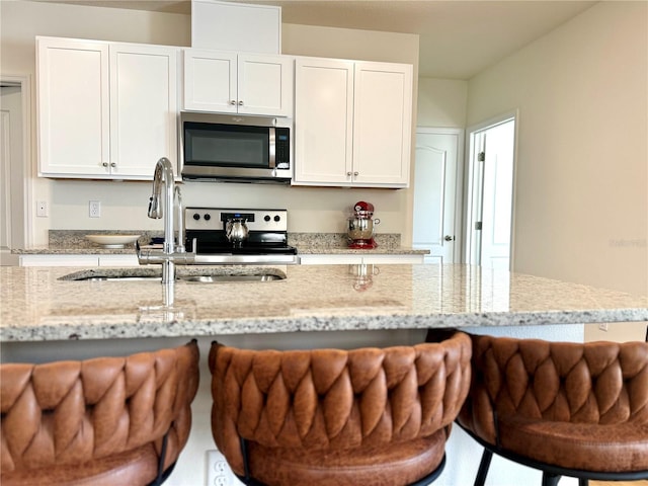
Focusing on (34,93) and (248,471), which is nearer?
(248,471)

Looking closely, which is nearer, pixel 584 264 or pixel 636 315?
pixel 636 315

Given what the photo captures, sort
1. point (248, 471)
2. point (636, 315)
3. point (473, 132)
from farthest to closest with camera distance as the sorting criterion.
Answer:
point (473, 132) > point (636, 315) > point (248, 471)

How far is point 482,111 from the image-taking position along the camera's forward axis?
14.8ft

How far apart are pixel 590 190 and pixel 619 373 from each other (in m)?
2.69

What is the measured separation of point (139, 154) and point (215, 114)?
0.58 meters

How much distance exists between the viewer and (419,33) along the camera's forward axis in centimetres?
356

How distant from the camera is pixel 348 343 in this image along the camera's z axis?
114 centimetres

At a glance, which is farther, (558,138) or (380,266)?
(558,138)

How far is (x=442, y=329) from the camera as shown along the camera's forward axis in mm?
1040

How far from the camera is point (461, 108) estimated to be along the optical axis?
4793mm

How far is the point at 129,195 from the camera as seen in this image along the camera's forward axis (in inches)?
128

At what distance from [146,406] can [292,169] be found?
2.55 meters

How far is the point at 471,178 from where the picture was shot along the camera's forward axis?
4707mm

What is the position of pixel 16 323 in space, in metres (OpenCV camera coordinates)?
(-0.55, 0.14, 0.78)

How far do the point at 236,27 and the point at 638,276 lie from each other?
10.1 feet

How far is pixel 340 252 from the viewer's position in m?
3.01

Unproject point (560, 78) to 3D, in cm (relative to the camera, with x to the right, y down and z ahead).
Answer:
(184, -128, 338)

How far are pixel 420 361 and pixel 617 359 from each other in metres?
0.39

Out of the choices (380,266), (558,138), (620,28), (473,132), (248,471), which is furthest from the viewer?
(473,132)

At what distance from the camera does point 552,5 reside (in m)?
3.08

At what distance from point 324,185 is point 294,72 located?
0.83 metres

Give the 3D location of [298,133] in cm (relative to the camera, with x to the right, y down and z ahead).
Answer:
(-19, -79, 314)
